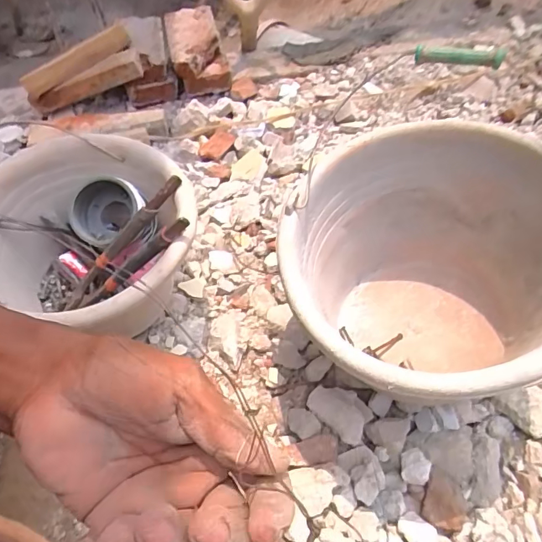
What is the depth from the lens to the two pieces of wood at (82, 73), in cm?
84.7
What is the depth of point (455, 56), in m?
0.427
